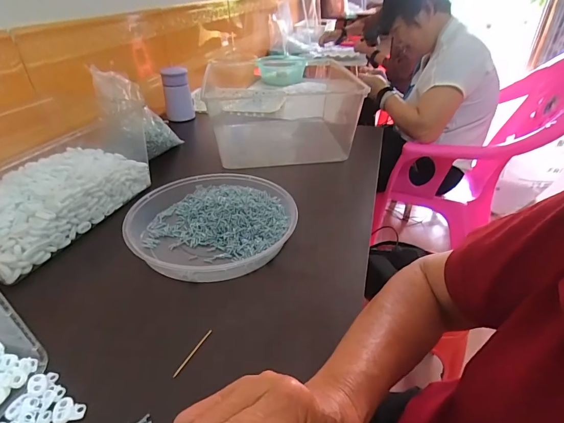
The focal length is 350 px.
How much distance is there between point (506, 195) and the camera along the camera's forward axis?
6.037 feet

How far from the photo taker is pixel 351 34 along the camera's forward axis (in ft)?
7.476

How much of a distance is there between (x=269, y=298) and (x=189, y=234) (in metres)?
0.162

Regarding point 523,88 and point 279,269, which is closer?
point 279,269

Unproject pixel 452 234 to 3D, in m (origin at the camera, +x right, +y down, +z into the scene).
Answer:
(0.638, 0.087, 1.311)

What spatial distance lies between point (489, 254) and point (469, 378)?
0.326ft

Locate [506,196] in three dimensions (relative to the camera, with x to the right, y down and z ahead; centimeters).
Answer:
(118.4, -8.0, 184.8)

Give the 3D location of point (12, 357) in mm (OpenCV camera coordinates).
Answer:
(-254, 138, 330)

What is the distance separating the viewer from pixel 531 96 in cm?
127.8

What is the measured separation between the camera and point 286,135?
84.5 cm

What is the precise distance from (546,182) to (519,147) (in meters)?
1.075

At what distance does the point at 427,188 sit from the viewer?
1225mm

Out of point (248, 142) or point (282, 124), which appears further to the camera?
point (282, 124)

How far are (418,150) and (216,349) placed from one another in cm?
95.2

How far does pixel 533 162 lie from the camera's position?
1.772 metres

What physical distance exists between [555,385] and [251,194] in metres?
0.416

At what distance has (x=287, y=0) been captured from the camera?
6.844 feet

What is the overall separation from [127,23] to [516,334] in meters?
0.944

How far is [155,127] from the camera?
691mm

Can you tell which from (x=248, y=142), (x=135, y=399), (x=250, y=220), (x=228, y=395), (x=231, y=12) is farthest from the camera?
(x=231, y=12)

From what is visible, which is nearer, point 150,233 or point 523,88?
point 150,233

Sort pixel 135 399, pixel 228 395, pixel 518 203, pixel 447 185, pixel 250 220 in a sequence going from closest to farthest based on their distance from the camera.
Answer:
pixel 228 395 < pixel 135 399 < pixel 250 220 < pixel 447 185 < pixel 518 203

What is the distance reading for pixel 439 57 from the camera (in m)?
1.121
